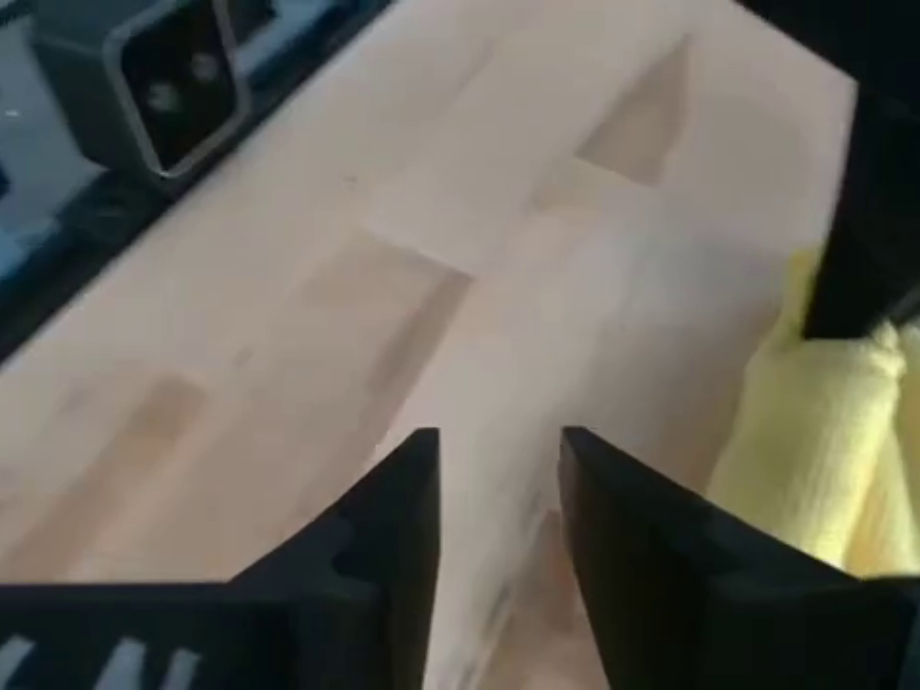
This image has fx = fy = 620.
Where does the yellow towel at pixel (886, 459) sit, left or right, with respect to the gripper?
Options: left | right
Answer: right
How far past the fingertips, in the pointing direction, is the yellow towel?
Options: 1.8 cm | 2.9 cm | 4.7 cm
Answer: 4.7 cm
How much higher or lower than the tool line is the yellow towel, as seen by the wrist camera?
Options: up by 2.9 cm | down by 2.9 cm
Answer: down by 2.9 cm
